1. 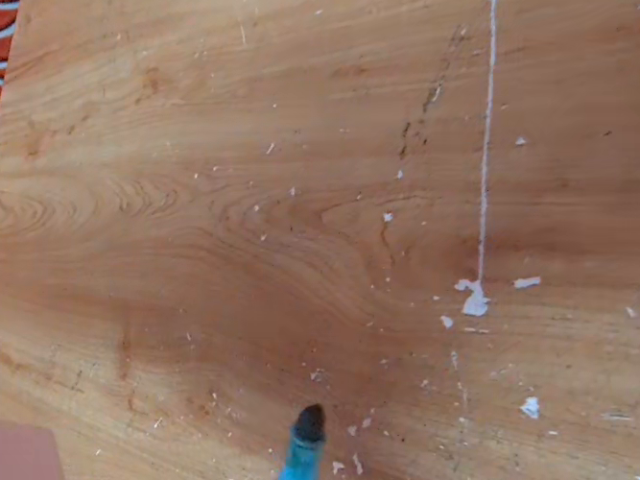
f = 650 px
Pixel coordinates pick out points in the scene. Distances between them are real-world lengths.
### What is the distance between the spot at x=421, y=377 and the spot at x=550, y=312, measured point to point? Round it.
2 in

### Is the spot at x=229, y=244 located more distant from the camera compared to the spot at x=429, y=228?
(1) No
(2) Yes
(2) Yes

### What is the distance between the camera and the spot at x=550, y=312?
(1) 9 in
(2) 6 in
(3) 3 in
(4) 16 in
(1) 9 in

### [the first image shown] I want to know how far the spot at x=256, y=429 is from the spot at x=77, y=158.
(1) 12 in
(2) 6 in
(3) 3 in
(1) 12 in

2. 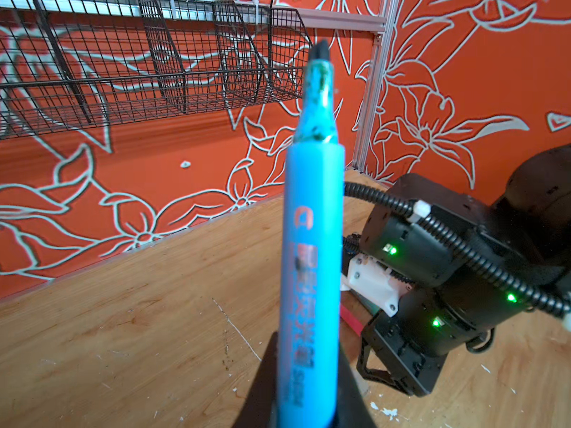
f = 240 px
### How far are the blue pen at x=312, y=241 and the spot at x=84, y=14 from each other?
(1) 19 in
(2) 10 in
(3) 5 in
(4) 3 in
(1) 19 in

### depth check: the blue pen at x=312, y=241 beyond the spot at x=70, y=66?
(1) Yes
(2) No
(2) No

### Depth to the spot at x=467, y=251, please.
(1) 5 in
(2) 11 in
(1) 5 in

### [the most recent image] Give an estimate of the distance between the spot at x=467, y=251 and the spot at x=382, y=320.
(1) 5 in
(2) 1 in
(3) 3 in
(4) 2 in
(1) 5 in

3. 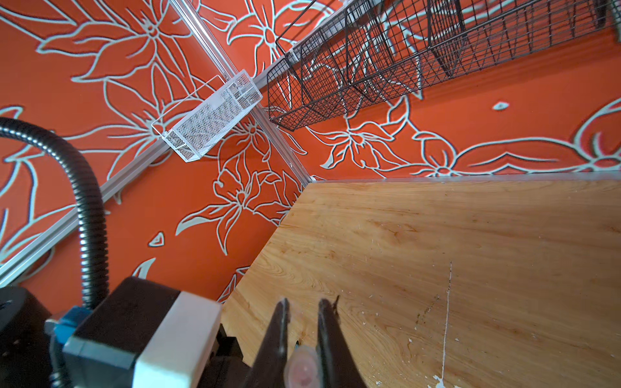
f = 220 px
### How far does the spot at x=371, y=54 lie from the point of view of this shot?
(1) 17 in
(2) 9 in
(1) 17 in

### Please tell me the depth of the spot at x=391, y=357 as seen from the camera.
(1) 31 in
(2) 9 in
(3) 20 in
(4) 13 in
(4) 13 in

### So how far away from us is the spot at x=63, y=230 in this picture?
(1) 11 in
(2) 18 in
(2) 18 in

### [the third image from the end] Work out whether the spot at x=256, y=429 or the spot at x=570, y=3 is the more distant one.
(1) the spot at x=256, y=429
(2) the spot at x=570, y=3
(1) the spot at x=256, y=429

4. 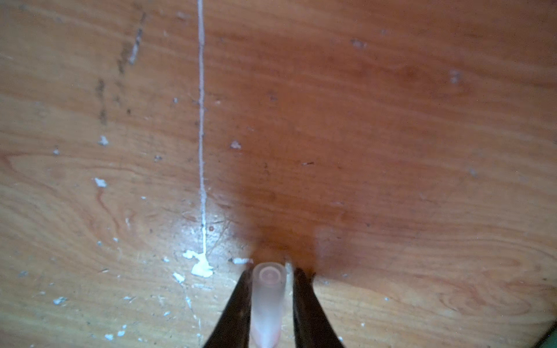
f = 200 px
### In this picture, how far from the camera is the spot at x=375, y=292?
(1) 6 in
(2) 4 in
(2) 4 in

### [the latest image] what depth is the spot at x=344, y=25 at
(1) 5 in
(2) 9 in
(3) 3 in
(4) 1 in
(3) 3 in

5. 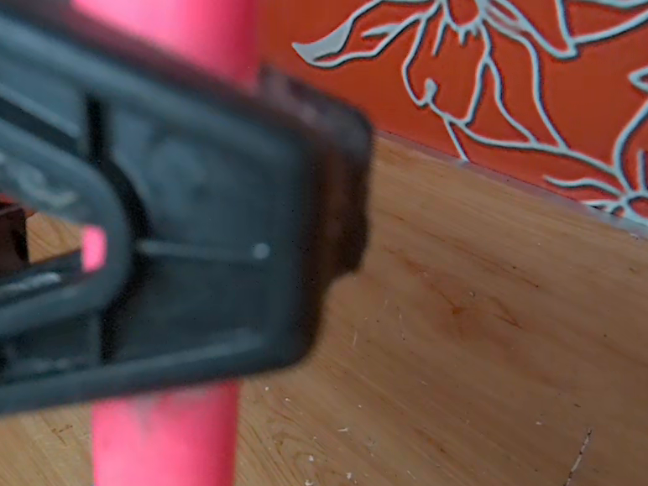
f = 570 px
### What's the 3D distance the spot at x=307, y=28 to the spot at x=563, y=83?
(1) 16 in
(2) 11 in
(2) 11 in

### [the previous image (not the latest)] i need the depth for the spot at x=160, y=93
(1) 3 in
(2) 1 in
(1) 3 in

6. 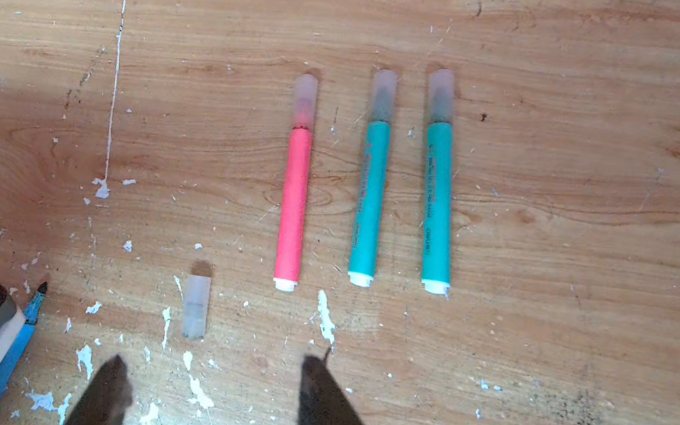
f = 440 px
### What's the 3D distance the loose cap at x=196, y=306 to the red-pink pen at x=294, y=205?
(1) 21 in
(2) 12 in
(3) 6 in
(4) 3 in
(4) 3 in

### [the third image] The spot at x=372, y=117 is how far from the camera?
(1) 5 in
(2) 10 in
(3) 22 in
(3) 22 in

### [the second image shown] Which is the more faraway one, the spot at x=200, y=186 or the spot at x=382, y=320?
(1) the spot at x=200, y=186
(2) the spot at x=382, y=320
(1) the spot at x=200, y=186

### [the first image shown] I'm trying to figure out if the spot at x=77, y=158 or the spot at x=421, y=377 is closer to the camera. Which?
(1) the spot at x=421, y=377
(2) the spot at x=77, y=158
(1) the spot at x=421, y=377

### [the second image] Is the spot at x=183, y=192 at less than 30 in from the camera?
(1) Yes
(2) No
(1) Yes

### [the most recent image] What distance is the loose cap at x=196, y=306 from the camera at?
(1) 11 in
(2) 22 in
(1) 11 in

